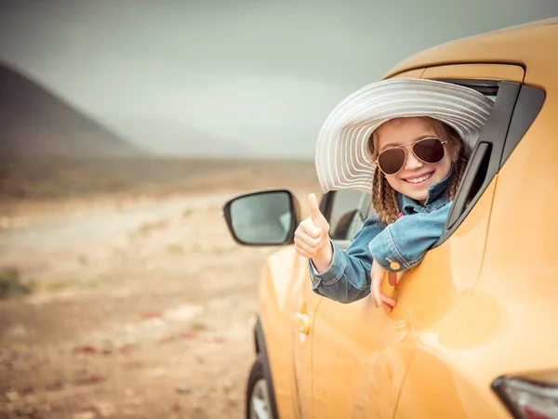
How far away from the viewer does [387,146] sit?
1.82m

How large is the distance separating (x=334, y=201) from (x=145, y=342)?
163 inches

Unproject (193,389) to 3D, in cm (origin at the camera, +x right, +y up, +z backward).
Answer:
(-63, -134, -502)

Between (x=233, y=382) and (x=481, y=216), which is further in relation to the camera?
(x=233, y=382)

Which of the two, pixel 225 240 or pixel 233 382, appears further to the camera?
pixel 225 240

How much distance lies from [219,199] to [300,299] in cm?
1370

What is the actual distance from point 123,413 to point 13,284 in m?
4.78

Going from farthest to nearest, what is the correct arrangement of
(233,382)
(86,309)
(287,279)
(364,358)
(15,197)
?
(15,197) → (86,309) → (233,382) → (287,279) → (364,358)

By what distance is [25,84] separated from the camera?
13.1 metres

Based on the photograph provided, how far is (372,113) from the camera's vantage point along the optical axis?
5.66 feet

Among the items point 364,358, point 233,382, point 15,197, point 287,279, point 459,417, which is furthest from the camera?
point 15,197

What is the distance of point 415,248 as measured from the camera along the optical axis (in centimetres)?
148

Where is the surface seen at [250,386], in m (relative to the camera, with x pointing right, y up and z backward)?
(-0.13, -0.83, -3.19)

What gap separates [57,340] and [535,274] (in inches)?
231

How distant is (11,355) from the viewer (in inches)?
236

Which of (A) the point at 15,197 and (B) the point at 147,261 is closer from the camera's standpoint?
(B) the point at 147,261

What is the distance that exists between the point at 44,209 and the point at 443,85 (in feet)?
42.1

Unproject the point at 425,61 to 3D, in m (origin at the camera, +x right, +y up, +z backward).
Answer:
(0.40, 0.40, -1.84)

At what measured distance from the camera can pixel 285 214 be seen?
9.62ft

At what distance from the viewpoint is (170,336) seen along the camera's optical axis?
21.4ft

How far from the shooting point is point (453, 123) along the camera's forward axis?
1710mm

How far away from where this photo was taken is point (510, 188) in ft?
4.27

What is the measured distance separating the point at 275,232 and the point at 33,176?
11654 millimetres
